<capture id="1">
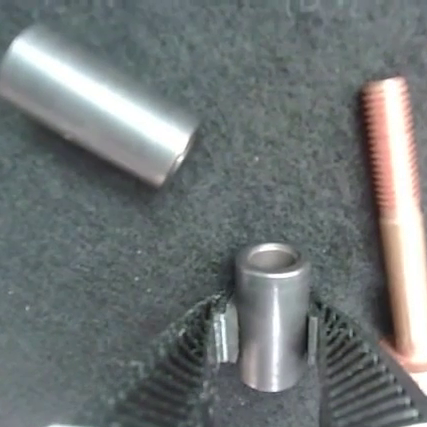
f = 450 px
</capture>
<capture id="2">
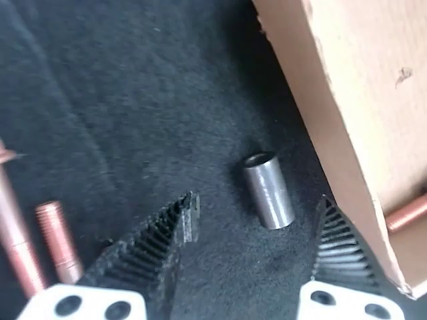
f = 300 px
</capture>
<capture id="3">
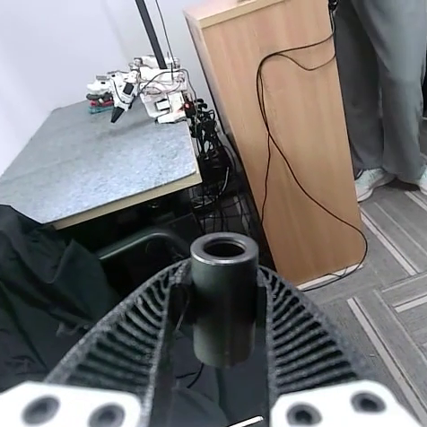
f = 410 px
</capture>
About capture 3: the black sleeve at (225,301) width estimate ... 0.8 inches
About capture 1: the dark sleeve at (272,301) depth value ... 4.4 inches
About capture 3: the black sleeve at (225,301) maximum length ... 1.7 inches
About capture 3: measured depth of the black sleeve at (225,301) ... 4.8 inches
